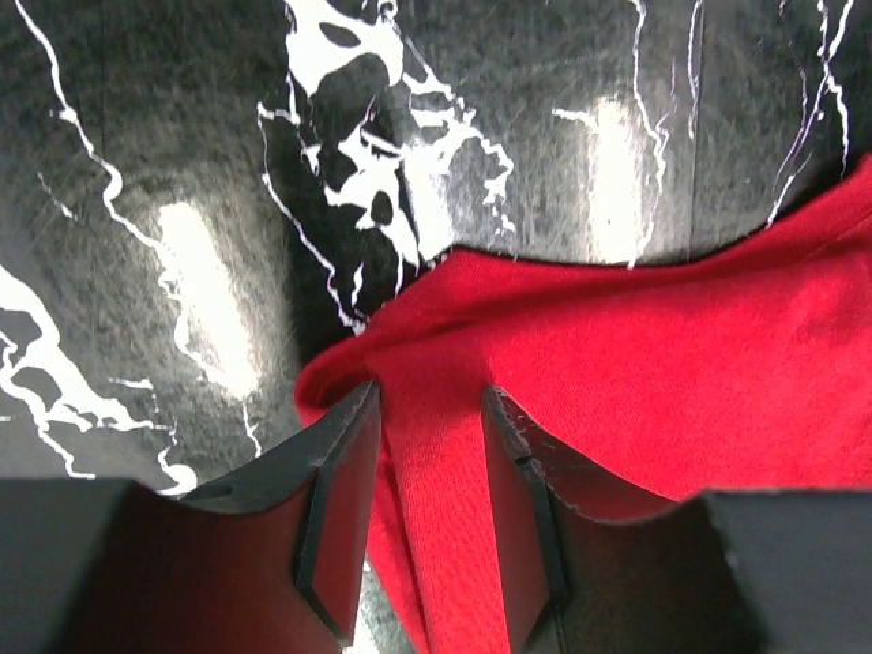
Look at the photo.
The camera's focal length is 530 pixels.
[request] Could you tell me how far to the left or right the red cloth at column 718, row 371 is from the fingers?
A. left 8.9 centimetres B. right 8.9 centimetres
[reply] B
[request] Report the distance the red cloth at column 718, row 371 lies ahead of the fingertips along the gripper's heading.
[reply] 1.6 centimetres
